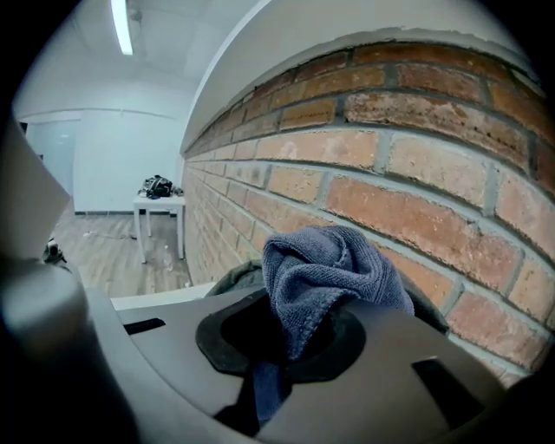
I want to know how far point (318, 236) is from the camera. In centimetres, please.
9.3 cm
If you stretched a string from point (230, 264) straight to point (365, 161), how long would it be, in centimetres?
39.6 cm
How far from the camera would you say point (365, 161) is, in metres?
0.123 m
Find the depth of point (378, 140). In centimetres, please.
11.0 cm
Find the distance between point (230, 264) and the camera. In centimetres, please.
36.3 cm
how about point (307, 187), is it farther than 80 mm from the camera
yes
